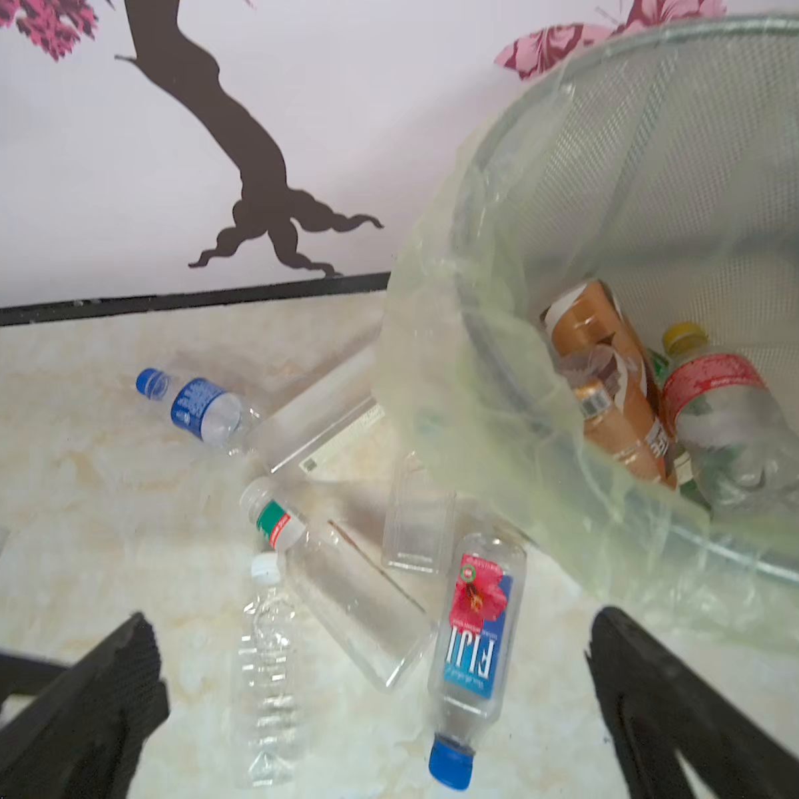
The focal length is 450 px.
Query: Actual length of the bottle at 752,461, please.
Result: 14.9 cm
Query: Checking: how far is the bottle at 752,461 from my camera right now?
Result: 29.0 cm
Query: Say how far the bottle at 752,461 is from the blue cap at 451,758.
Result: 28.2 cm
